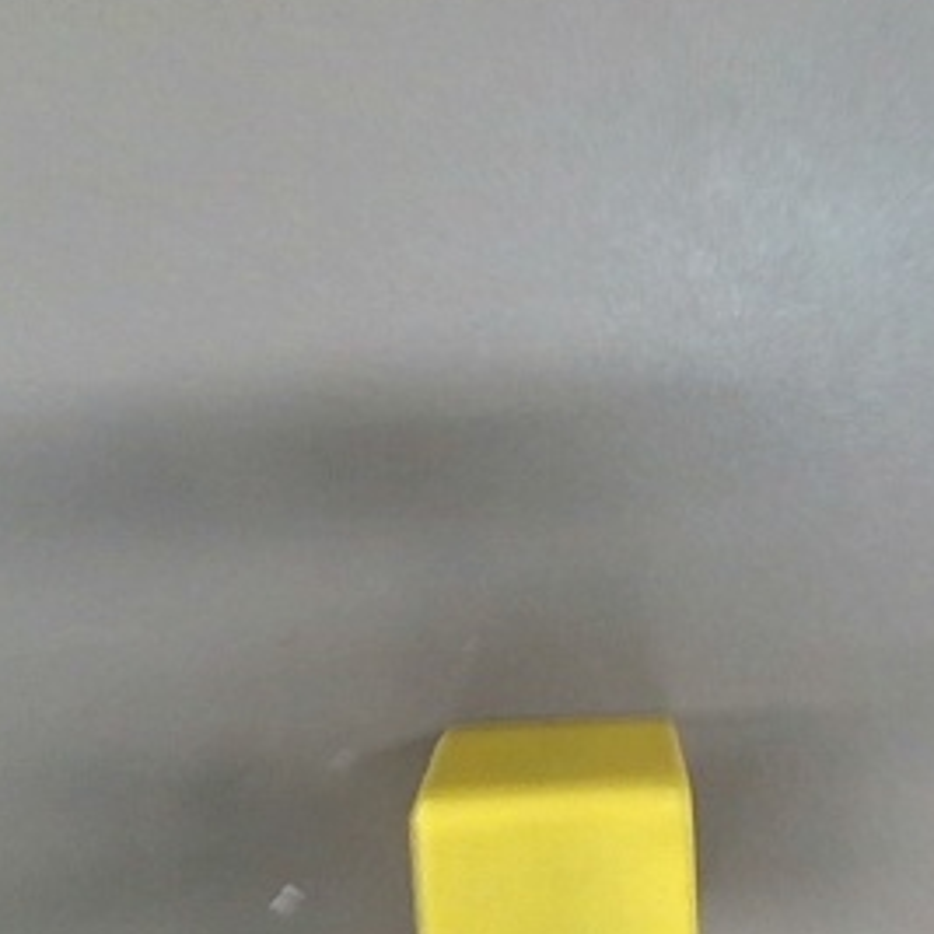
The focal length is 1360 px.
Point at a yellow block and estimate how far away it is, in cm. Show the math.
Location: (554, 848)
Edge pixels: (419, 897), (695, 883)
Size in the image = sqrt((695 - 419)^2 + (897 - 883)^2) = 276 px
True size ≈ 4.5 cm
Distance from the camera = focal length * true size / size in the image = 1360 * 4.5 / 276 = 22.2 cm
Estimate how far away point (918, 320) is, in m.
0.272
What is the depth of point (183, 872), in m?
0.287
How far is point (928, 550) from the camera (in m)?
0.277
